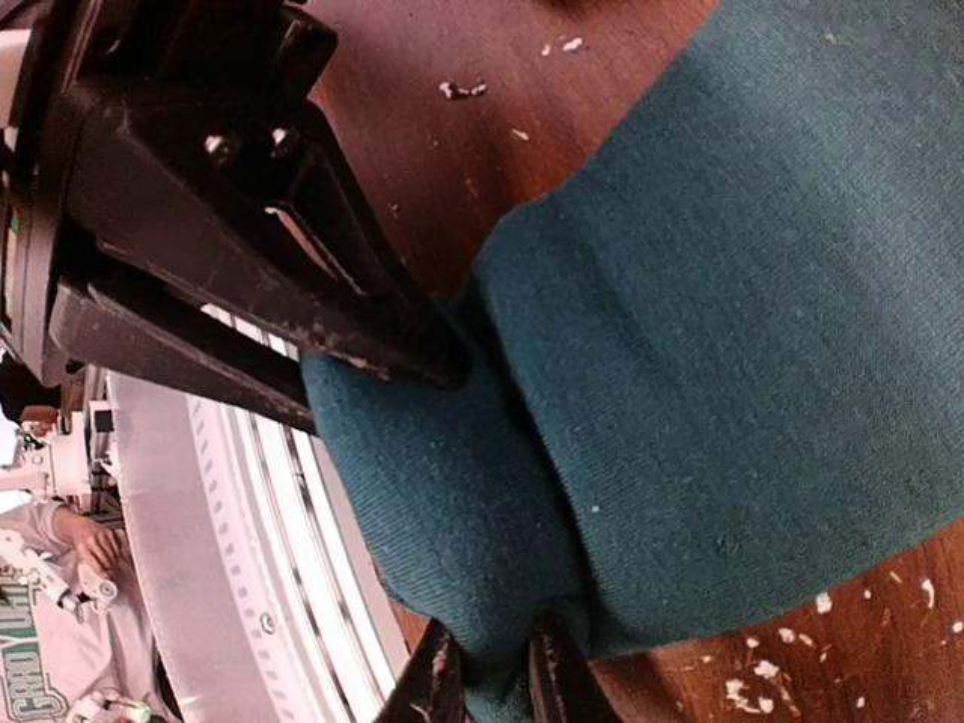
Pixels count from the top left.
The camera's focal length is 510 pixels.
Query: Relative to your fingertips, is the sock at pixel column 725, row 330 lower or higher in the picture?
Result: Higher.
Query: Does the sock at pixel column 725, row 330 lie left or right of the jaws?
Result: Right.
